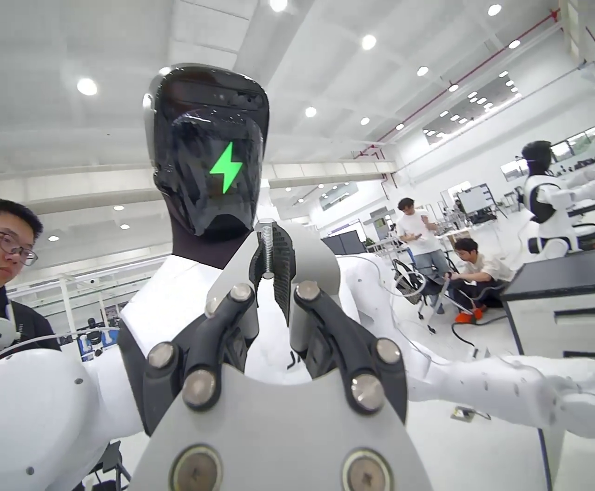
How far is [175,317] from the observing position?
23.0 centimetres

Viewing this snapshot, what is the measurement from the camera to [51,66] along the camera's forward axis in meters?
2.419

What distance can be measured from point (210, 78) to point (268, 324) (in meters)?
0.278

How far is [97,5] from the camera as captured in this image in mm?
2083

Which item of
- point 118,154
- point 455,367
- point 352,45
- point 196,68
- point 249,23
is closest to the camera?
point 196,68

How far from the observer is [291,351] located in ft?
0.680

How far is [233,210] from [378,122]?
21.667 feet

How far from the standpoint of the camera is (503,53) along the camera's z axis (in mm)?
4134

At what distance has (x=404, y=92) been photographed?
4.864 m

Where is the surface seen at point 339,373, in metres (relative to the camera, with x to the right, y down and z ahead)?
(0.015, 0.039, 0.062)

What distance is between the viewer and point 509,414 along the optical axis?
30.7cm

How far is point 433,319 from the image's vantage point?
2.499 m

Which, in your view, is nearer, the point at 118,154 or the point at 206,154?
the point at 206,154

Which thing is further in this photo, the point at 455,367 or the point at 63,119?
the point at 63,119

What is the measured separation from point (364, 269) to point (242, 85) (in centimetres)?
34.2

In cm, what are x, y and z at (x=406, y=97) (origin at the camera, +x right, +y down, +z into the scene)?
(283.4, -327.5, 504.7)

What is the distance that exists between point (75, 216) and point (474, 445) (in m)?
6.643

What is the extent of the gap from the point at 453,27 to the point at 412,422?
5824 mm

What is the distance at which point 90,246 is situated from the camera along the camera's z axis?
5154mm

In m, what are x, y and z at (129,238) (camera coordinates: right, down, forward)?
(-3.916, 0.070, 5.516)

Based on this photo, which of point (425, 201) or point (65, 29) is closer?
point (65, 29)

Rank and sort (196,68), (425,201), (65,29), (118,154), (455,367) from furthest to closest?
(425,201) > (118,154) > (65,29) > (455,367) > (196,68)

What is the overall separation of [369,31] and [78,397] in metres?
4.887
